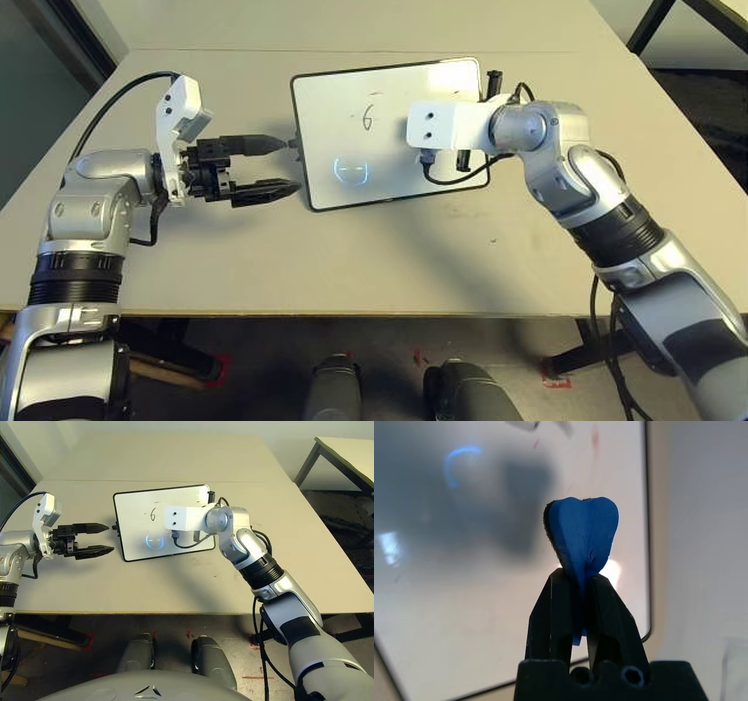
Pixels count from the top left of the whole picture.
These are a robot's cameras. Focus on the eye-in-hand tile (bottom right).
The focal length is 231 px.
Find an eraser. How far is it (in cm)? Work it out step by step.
Position in the image: (581, 534)
Endpoints: (580, 500), (580, 636)
Span in the image = 636 - 500 = 136 px
True span ≈ 6.3 cm
Distance from the camera = focal length · true span / span in the image = 231 · 6.3 / 136 = 10.7 cm
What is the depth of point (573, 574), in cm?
10.7
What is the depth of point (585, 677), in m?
0.066
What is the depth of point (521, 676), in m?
0.060
